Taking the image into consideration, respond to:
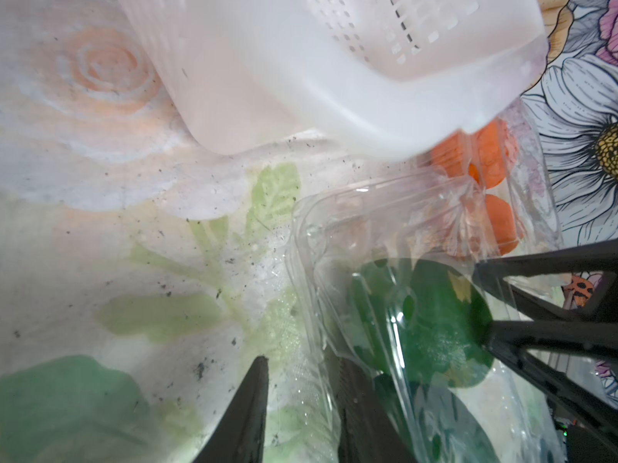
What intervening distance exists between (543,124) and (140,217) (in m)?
0.636

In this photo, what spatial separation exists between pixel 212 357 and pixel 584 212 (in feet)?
2.103

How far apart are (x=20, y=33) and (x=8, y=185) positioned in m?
0.054

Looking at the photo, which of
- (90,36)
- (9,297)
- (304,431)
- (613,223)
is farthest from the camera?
(613,223)

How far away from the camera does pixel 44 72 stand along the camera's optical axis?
9.4cm

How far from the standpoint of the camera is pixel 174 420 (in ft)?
0.335

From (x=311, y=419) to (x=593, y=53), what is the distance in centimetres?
62.4

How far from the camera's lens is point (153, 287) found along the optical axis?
10.5 cm

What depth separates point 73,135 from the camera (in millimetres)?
97

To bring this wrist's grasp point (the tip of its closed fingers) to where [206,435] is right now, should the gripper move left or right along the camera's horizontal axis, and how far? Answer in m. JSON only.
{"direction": "left", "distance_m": 0.041}

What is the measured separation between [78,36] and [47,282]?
0.091 meters

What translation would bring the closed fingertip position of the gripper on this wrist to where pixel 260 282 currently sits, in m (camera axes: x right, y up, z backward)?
(-0.024, 0.024, -0.035)

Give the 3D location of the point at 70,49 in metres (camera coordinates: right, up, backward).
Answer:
(-0.095, 0.068, -0.100)

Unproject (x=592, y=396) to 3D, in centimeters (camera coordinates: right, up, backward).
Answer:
(12.0, -6.5, -11.3)

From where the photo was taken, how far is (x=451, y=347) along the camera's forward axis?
0.126 m

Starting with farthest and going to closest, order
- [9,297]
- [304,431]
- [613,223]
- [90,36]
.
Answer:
[613,223] > [304,431] > [90,36] > [9,297]

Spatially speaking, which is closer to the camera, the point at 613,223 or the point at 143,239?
the point at 143,239

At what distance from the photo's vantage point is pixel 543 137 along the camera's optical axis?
472 millimetres

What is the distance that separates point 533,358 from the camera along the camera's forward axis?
0.121 metres

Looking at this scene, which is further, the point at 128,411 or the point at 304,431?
the point at 304,431

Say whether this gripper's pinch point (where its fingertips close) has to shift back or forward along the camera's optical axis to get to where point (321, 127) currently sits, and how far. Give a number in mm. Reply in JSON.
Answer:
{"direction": "back", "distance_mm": 55}

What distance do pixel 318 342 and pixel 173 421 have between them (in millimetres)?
72

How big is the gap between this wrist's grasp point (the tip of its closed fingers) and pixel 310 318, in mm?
49

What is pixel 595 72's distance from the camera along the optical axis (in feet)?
1.331

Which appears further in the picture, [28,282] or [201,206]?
[201,206]

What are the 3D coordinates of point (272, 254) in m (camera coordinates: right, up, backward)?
(-0.019, -0.011, -0.137)

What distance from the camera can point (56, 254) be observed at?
0.294 feet
